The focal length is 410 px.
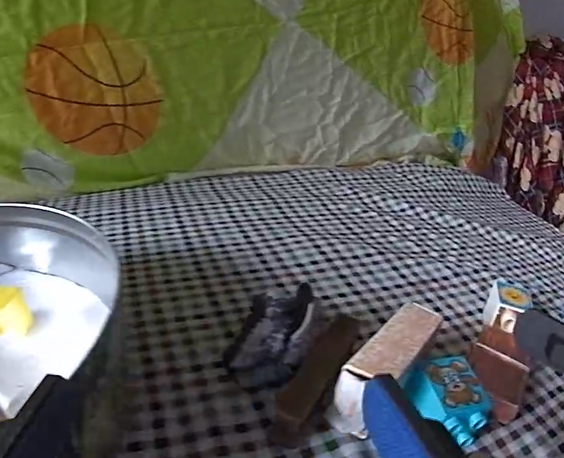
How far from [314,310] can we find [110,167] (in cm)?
34.6

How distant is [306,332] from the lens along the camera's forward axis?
215mm

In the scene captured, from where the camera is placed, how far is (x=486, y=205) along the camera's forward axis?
555 millimetres

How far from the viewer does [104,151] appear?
17.30 inches

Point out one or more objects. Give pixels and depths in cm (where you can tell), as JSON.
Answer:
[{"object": "round metal tin", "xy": [96, 254]}, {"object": "small yellow cube", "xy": [1, 312], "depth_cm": 19.5}]

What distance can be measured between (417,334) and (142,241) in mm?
263

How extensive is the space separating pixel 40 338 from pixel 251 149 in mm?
379

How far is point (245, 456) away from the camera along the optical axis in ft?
0.568

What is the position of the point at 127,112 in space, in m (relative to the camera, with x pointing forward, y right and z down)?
(0.428, -0.172, -0.137)

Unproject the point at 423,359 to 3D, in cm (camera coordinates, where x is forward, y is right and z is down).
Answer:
(20.3, 7.8, 6.8)

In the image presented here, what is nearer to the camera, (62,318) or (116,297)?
(116,297)

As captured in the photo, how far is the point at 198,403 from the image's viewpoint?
20.0 centimetres

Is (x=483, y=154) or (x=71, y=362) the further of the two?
(x=483, y=154)

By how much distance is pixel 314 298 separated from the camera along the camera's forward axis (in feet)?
0.752

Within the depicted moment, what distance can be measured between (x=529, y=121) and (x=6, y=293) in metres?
0.908

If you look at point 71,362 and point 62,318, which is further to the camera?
point 62,318

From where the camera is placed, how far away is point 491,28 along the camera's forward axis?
26.15 inches

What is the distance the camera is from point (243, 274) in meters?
0.328
